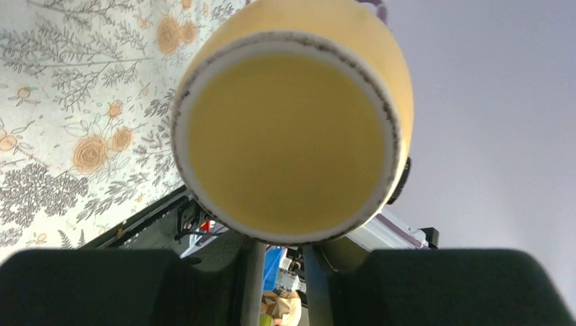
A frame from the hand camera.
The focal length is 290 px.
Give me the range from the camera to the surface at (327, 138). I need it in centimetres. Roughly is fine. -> 7cm
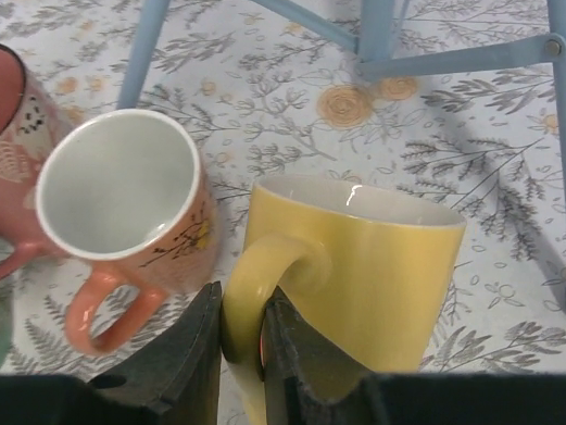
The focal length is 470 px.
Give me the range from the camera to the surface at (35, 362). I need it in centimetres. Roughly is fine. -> 28cm
